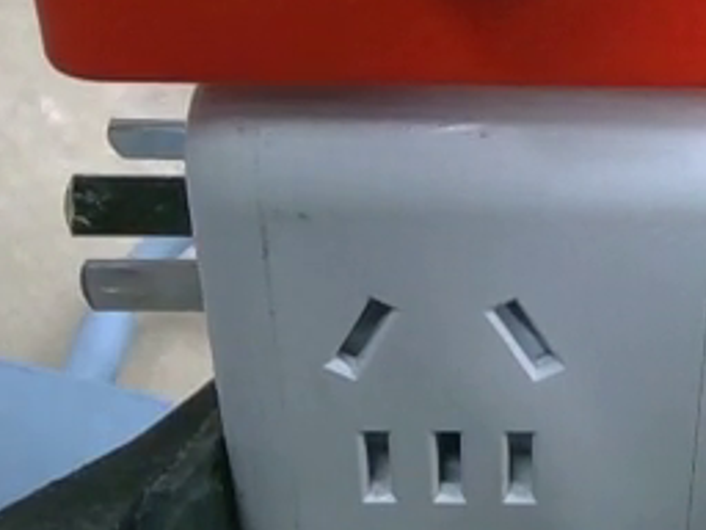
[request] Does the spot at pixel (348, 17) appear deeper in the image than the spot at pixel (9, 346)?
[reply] No
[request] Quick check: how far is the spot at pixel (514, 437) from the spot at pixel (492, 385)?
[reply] I'd say 0.3 in.
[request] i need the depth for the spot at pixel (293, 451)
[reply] 4.2 in from the camera.
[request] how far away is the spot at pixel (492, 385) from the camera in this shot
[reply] Maybe 4.0 in.
